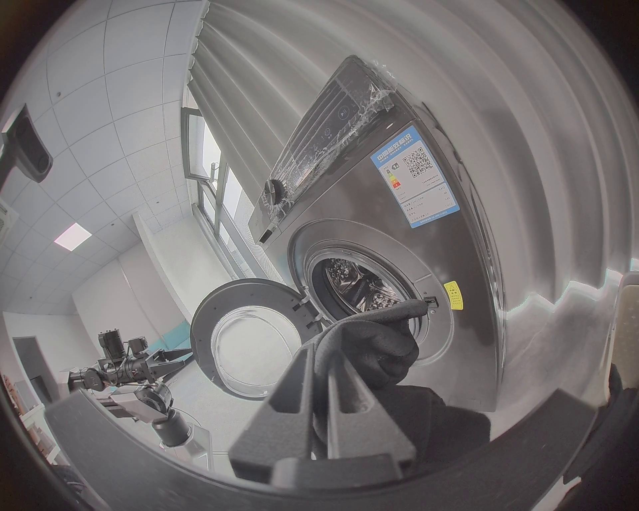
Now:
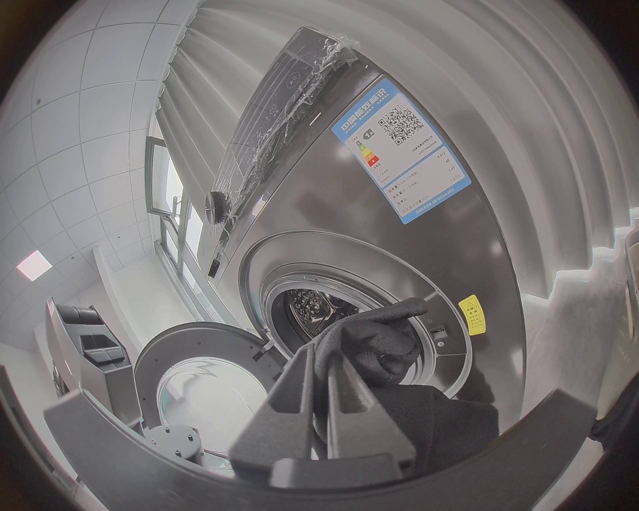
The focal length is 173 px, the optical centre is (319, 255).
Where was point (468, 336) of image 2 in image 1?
[451, 310]
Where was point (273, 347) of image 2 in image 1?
[308, 301]
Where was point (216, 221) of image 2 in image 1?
[275, 203]
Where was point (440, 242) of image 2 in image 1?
[434, 243]
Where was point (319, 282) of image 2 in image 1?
[352, 255]
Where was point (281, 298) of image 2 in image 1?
[320, 264]
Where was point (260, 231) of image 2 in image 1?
[310, 215]
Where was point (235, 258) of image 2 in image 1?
[287, 231]
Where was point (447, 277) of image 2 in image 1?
[437, 266]
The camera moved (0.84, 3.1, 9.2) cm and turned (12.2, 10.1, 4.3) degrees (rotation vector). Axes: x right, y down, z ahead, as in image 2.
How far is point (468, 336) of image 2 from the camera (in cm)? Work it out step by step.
Match in image 1: (451, 310)
Lens distortion: too large to triangulate
Depth by eye ≈ 14.4 cm
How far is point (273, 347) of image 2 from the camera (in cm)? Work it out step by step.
Match in image 1: (308, 301)
Lens distortion: too large to triangulate
Depth by eye ≈ 41.3 cm
